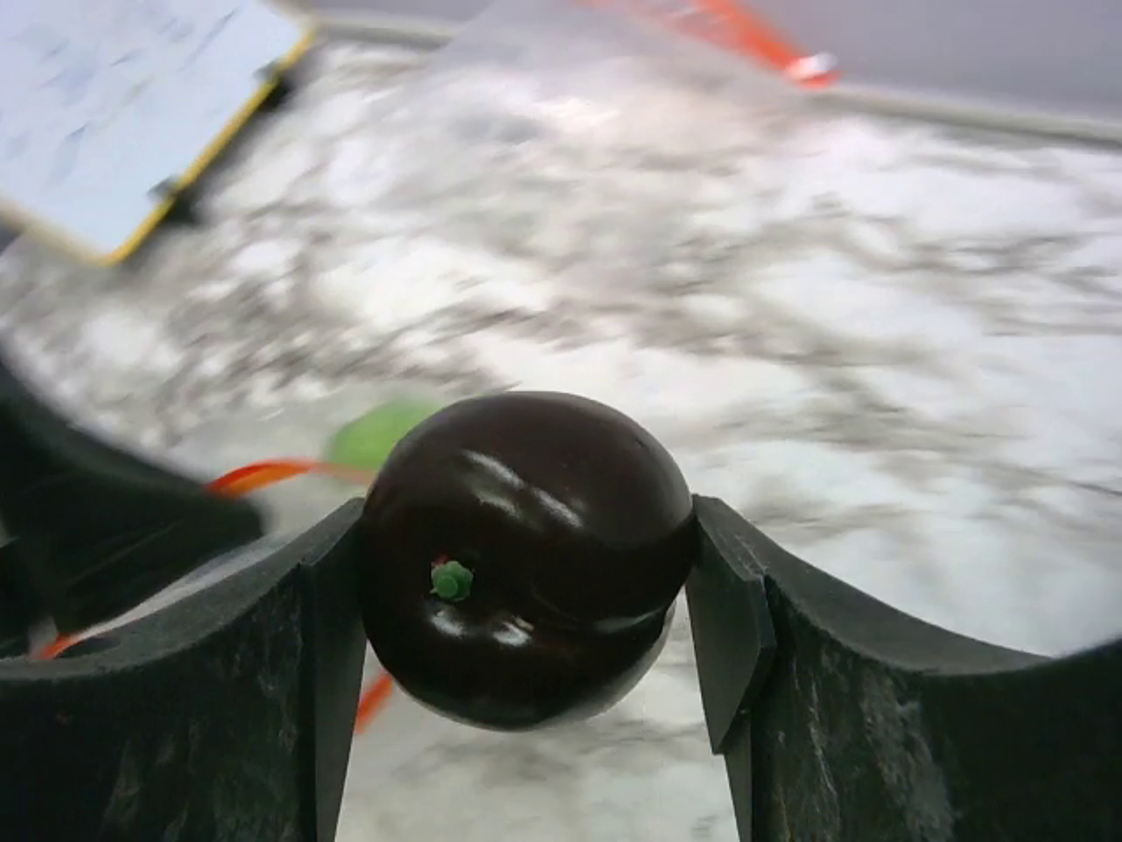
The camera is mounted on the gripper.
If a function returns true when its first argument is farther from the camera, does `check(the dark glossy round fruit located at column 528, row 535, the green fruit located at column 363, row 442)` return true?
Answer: No.
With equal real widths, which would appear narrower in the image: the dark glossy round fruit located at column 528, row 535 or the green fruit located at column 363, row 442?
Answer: The green fruit.
